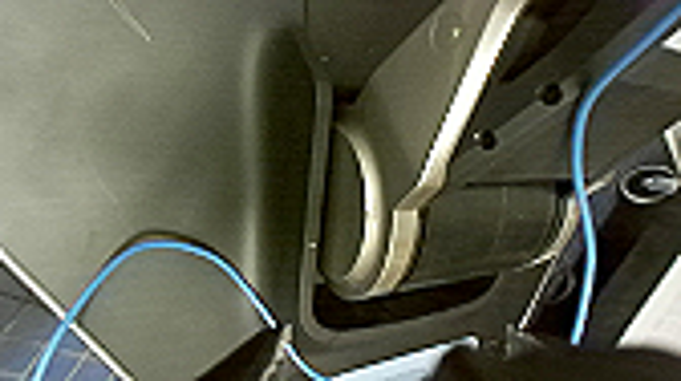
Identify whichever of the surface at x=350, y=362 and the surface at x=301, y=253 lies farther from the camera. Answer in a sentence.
From the camera's viewpoint, the farther of the surface at x=350, y=362 and the surface at x=301, y=253 is the surface at x=350, y=362.
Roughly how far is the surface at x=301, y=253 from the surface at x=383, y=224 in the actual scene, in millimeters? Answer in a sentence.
The real-world distance between the surface at x=301, y=253 and the surface at x=383, y=224 is approximately 66 mm.
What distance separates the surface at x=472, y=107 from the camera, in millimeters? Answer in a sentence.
The distance from the camera to the surface at x=472, y=107 is 165 mm.
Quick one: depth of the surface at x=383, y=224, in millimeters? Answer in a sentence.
The depth of the surface at x=383, y=224 is 199 mm.
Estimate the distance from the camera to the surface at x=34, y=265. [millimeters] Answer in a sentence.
The scene depth at the surface at x=34, y=265 is 196 mm.
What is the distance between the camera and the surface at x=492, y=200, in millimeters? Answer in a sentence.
The estimated depth of the surface at x=492, y=200 from the camera is 223 mm.
